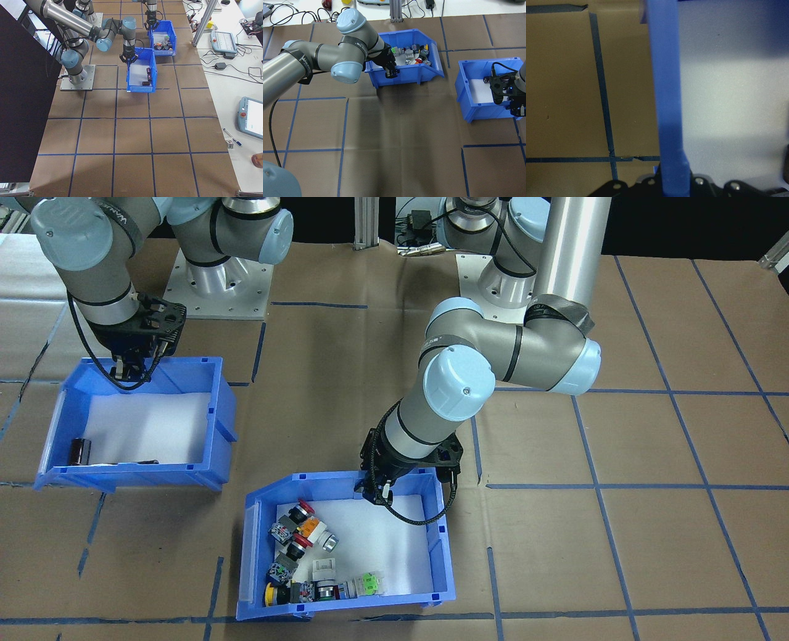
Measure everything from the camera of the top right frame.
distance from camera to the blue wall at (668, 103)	0.093 metres.
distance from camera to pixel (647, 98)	0.298 metres.
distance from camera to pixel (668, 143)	0.099 metres.
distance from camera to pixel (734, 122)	0.299 metres.
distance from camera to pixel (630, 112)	0.306 metres.
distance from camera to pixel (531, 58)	0.284 metres.
